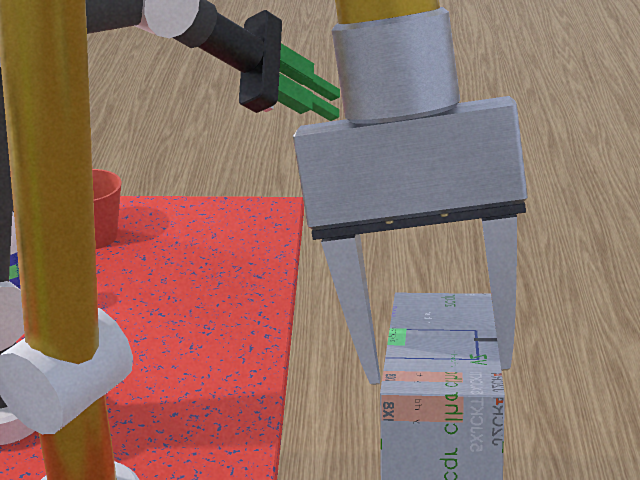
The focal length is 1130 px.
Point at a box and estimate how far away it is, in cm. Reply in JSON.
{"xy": [442, 390], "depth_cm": 63.3}
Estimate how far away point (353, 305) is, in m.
0.711
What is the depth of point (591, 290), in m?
3.047
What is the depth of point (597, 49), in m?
4.550
